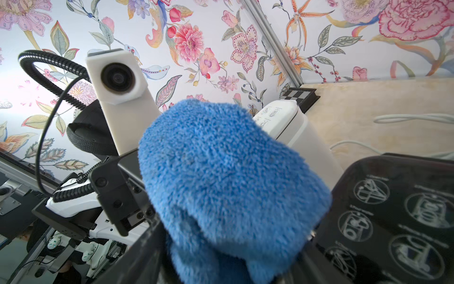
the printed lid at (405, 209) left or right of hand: Right.
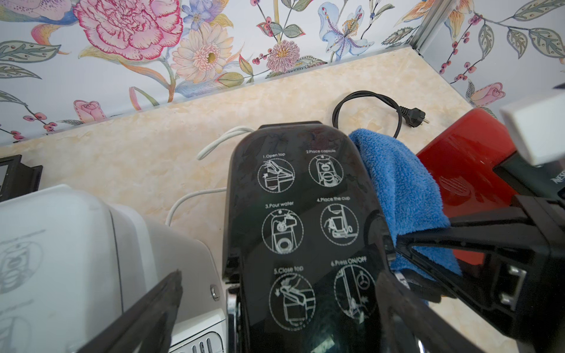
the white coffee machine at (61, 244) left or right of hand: Left.
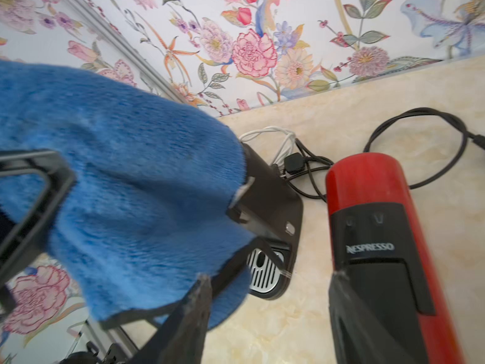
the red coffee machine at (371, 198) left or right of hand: Right.
